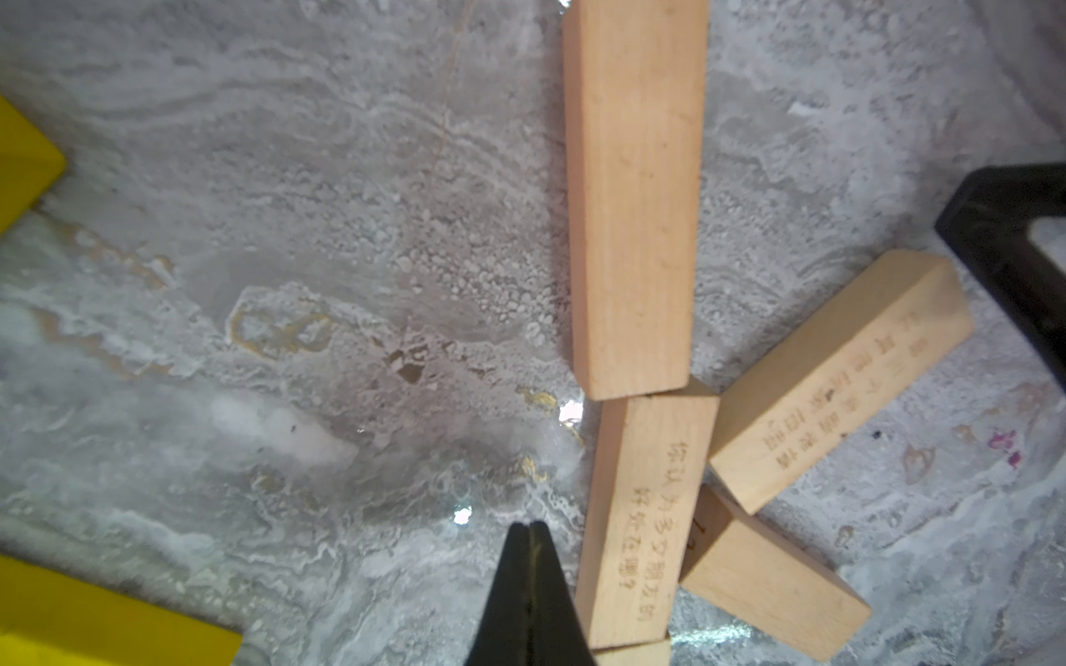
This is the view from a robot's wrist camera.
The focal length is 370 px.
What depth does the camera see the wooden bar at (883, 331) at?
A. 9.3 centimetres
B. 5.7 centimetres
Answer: A. 9.3 centimetres
